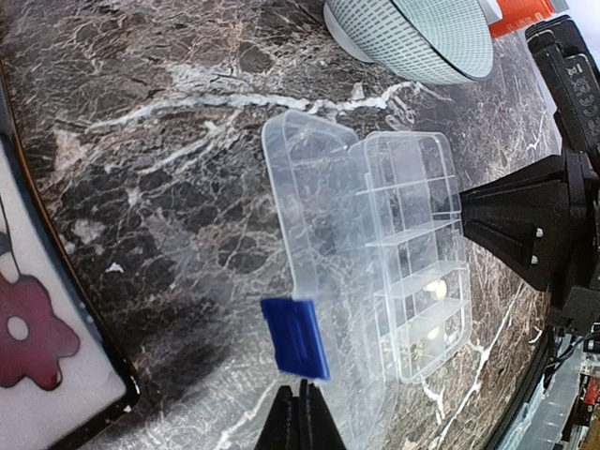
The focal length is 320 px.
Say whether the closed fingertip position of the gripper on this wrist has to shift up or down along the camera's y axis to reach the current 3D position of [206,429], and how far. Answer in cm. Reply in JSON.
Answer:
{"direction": "down", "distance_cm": 2.7}

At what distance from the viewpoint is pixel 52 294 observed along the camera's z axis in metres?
0.072

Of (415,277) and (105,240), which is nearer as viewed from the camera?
(105,240)

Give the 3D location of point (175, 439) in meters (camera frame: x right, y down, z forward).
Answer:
(-0.045, 0.083, 0.101)

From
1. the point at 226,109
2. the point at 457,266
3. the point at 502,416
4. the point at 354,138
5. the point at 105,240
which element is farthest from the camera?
the point at 502,416

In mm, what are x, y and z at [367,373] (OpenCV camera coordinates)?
(39, 75, 150)

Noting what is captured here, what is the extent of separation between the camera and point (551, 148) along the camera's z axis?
37.0 centimetres

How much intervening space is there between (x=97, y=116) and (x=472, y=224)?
0.195m

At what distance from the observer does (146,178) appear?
0.104 metres

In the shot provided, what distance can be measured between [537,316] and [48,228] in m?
0.439

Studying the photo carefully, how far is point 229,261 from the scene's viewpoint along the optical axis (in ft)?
0.388

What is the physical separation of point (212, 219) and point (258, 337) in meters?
0.050

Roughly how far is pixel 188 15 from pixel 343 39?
79 millimetres

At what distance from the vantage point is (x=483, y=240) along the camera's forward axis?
0.168 metres

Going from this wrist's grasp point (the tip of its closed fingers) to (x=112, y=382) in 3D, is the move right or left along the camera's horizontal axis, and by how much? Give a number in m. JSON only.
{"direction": "left", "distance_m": 0.056}

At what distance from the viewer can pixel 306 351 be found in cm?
10.4

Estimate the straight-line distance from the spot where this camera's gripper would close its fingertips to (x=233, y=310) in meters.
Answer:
0.042

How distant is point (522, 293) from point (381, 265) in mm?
236

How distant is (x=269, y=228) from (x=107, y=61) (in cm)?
9.2

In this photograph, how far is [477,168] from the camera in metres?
0.220

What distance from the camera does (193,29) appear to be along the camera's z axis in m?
0.113

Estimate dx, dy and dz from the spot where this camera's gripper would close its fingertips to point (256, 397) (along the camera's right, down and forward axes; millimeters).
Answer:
(-17, 17, 28)

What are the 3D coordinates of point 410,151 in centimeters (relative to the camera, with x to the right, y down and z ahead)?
(6.5, -4.1, 16.6)

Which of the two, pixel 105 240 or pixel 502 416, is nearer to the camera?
pixel 105 240

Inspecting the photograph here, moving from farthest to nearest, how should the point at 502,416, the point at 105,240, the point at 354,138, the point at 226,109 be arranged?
the point at 502,416 → the point at 354,138 → the point at 226,109 → the point at 105,240

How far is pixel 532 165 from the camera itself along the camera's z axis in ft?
0.467

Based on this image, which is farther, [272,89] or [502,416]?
[502,416]
